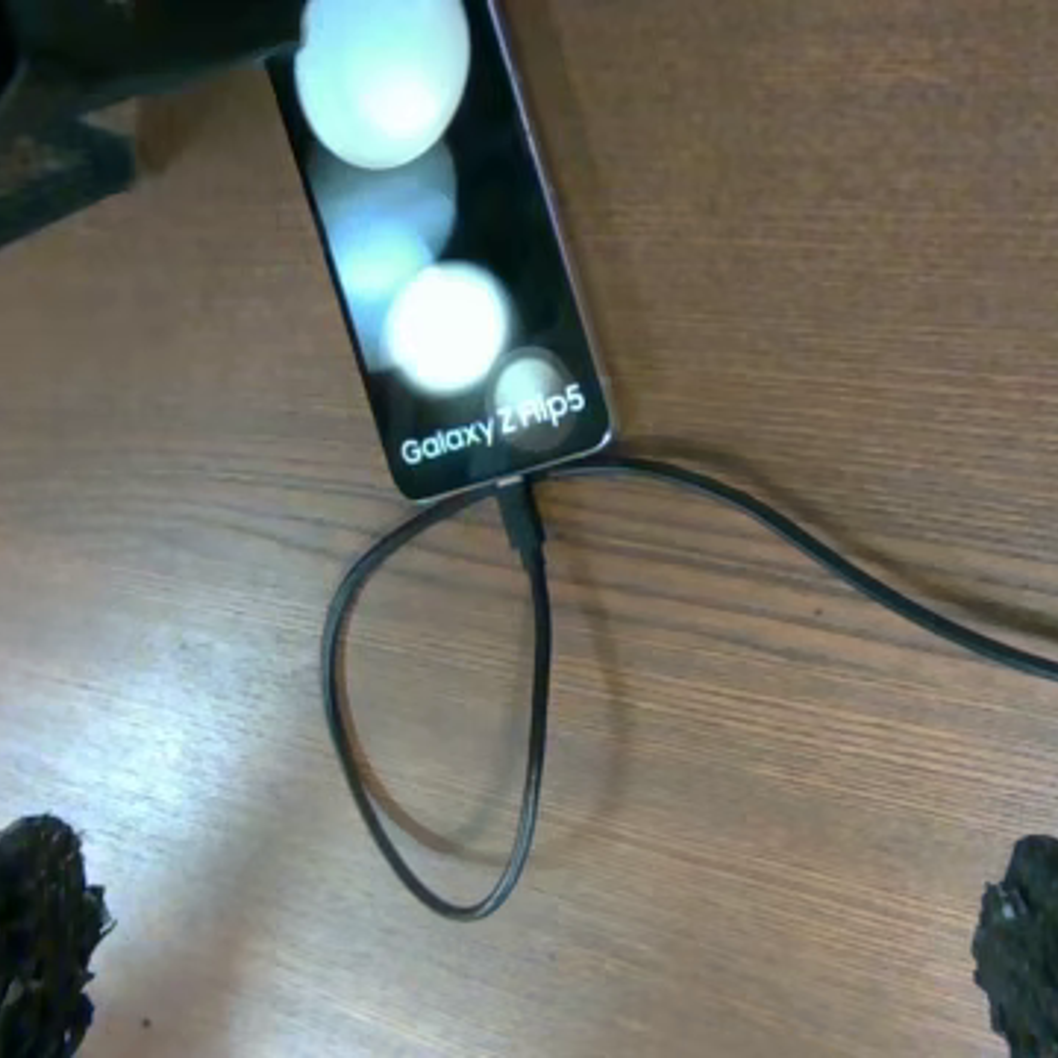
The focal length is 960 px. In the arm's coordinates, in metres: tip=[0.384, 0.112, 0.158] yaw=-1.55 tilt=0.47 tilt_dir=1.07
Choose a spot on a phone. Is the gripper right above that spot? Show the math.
Phone: at (398, 83)
Spot straight below the gripper: (810, 547)
Gap right in the image ≈ -0.115 m
Gap up in the image ≈ 0.118 m
Image right, in the arm's axes = (cos(yaw), sin(yaw)) = (cos(-1.55), sin(-1.55)) = (0.021, -1.000)
Image up, in the arm's axes = (-sin(yaw), cos(yaw)) = (1.000, 0.021)
Move = gap right * image right + gap up * image up = -0.115 * (0.021, -1.000) + 0.118 * (1.000, 0.021) = (0.116, 0.117) m
New position = tip + move = (0.384, 0.112) + (0.116, 0.117) = (0.500, 0.229) m
Distance to move = sqrt(0.116^2 + 0.117^2) = 0.165 m
Lined up (within 0.02 m)? 0.165 >= 0.02, so no
